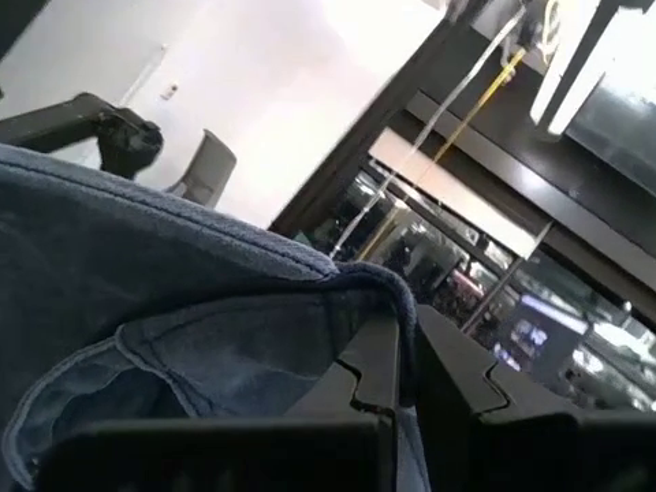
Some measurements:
- Which is farther away in this picture, the surface at [399, 305] or the surface at [432, 432]?
- the surface at [399, 305]
- Give me the depth of the surface at [399, 178]. I need it in feet. A rough figure will do.
- 14 feet
- Can you tell how much farther the camera is from the surface at [353, 52] than from the surface at [217, 392]? I need it in feet. A rough figure will do.
- 11 feet
- Quick one: depth of the surface at [462, 276]? I need it in feet. A rough figure will do.
- 13 feet
- Which is nearer in depth, the surface at [120, 67] or the denim cap seen at [332, 279]?
- the denim cap seen at [332, 279]
- dist the denim cap seen at [332, 279] to the surface at [399, 178]? I need it in feet. A rough figure will do.
- 14 feet
- Measure how far the surface at [399, 305] and the surface at [353, 52] are from each other. I need it in feet. A rough figure will do.
- 12 feet
